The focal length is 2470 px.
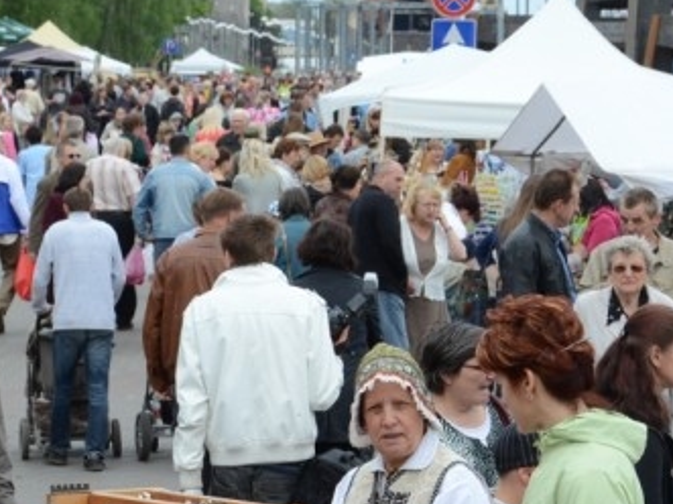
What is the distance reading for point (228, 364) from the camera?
9087mm

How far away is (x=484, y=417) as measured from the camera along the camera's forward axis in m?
7.91

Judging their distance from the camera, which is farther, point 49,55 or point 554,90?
point 49,55

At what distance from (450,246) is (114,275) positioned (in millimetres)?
2525

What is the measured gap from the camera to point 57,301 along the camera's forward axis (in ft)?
49.6

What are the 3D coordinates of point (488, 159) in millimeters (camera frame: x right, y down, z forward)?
(1375, -834, 22314)

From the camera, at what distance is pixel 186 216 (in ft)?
65.4

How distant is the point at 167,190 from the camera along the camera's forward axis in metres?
20.0

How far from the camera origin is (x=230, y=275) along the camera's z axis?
9369mm

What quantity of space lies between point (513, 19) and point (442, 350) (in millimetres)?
38168

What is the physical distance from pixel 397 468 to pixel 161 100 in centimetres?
4625

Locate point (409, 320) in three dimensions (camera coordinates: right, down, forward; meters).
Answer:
(0.47, 0.44, 15.90)

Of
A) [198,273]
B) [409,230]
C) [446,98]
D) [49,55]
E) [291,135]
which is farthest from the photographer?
[49,55]

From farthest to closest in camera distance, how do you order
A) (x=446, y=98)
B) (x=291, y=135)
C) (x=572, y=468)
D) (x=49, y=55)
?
(x=49, y=55)
(x=291, y=135)
(x=446, y=98)
(x=572, y=468)

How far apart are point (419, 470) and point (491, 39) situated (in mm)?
33809

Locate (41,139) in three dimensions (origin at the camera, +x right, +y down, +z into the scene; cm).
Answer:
(-353, -135, 2948)

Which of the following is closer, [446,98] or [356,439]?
[356,439]

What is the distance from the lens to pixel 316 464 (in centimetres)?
904

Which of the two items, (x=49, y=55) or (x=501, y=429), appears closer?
(x=501, y=429)

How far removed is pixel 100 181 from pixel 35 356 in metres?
6.38

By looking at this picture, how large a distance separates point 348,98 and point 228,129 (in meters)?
1.99

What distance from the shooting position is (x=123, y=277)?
609 inches

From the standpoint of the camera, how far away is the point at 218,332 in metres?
9.12
